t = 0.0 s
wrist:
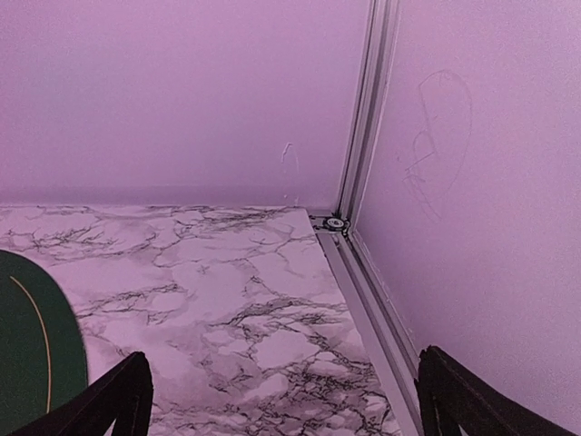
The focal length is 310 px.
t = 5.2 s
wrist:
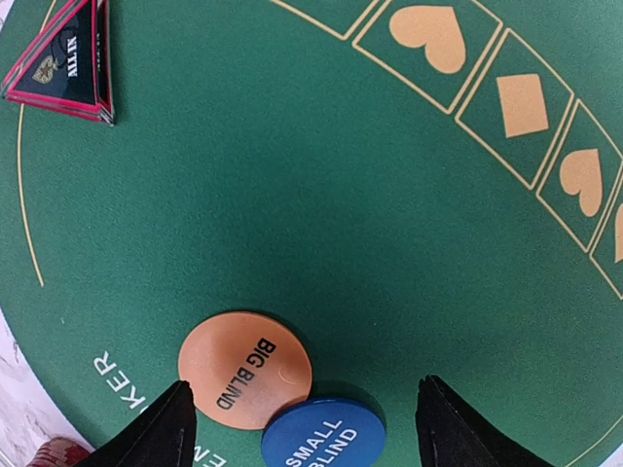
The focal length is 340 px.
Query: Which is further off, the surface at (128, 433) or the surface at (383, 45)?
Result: the surface at (383, 45)
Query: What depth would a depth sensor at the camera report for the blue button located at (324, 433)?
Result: about 11.0cm
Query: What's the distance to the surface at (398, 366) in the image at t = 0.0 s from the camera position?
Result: about 27.0cm
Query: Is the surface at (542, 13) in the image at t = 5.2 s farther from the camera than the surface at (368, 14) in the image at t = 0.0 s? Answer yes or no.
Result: no
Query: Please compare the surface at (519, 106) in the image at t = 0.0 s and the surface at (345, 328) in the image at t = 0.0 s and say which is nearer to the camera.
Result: the surface at (519, 106) in the image at t = 0.0 s
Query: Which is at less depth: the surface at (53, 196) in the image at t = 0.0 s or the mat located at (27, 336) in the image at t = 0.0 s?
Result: the mat located at (27, 336) in the image at t = 0.0 s
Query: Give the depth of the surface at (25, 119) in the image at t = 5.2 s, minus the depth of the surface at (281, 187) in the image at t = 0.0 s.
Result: -38.0cm
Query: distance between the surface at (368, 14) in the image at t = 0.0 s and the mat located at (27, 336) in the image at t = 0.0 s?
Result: about 54.9cm
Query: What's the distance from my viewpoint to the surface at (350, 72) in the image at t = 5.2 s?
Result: about 10.6cm
